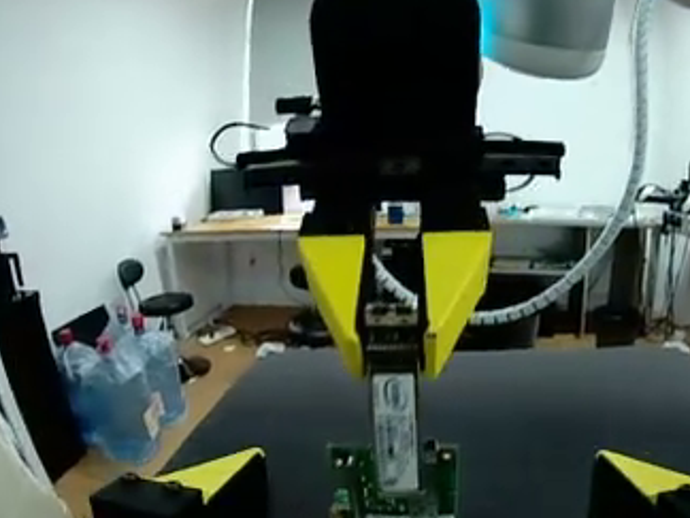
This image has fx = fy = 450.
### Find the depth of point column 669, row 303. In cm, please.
208.4 centimeters

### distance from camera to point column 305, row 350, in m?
0.705 meters

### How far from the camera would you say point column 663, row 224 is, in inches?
80.2 inches

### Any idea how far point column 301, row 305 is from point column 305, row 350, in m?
2.683 meters

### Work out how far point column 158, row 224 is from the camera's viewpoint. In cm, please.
272.8 centimeters

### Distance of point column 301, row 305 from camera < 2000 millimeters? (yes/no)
no

